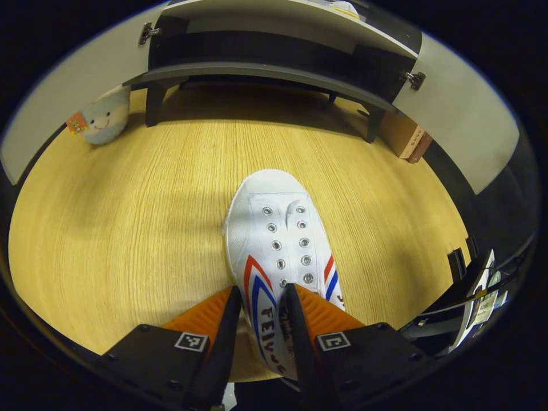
Prompt: Depth reading at the wooden floor at pixel (125, 228)? Roughly is fine.
Response: 14 centimeters

Prompt: Find the depth of the white shoe at pixel (282, 246). Roughly is fine.
Response: 14 centimeters

Prompt: Determine the distance from the wooden floor at pixel (125, 228) to the white shoe at pixel (282, 246). Roughly is fine.
Response: 16 centimeters

Prompt: Depth reading at point (149, 279)? Roughly is fine.
Response: 13 centimeters

